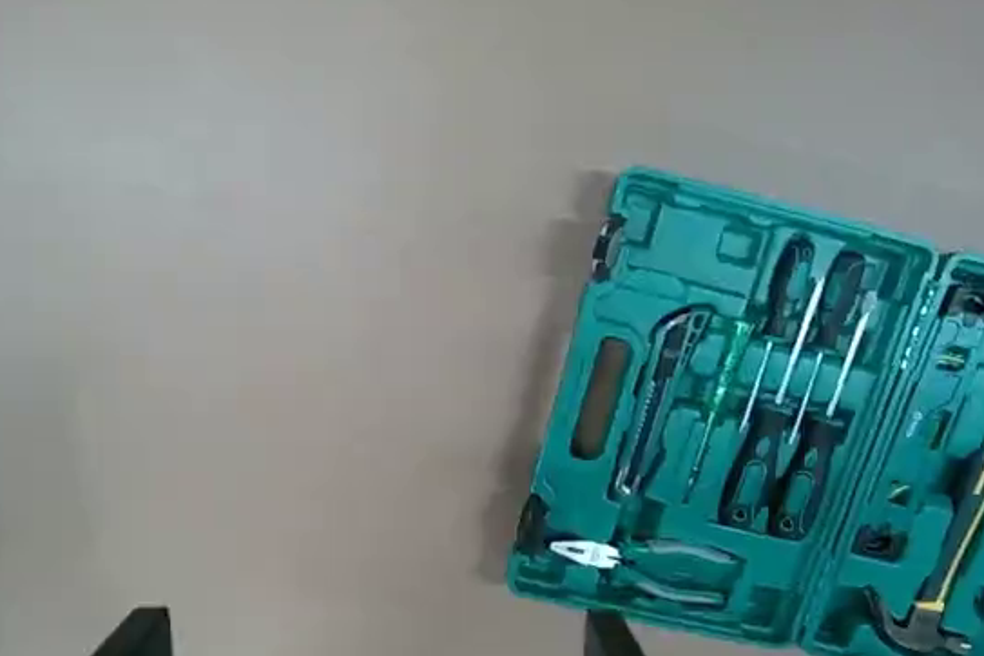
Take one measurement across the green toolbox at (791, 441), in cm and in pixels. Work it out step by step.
Physical size ≈ 35.5 cm
Endpoints: (749, 639), (839, 219)
Size in the image = √((839 - 749)² + (639 - 219)²) = 430 px
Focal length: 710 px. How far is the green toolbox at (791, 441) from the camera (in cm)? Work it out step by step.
Distance from the camera = focal length × physical size / size in the image = 710 × 35.5 / 430 = 58.6 cm
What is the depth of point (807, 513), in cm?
57.4
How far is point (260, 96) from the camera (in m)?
0.542
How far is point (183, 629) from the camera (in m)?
0.634
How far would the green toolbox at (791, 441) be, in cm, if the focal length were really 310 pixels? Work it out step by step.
Distance from the camera = focal length × physical size / size in the image = 310 × 35.5 / 430 = 25.6 cm
